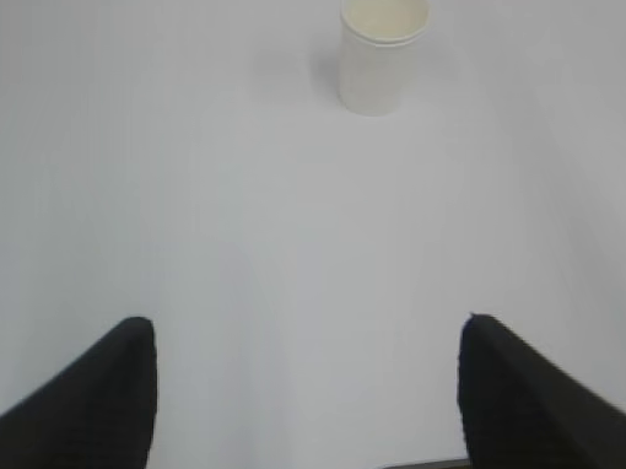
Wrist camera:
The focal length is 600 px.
Q1. How far back from the lens is the paper cup near (382, 46)? Reply in plain English.
A1. From the lens, the paper cup near (382, 46) is about 43.4 cm away.

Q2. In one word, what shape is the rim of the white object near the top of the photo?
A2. Round

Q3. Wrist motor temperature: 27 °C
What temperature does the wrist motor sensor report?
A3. The wrist motor is at 27 °C.

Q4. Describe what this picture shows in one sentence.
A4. A white cup-like object stands on a plain pale surface, with two dark gripper fingers reaching in from the bottom corners.

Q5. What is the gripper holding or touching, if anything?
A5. The gripper isn't holding anything.

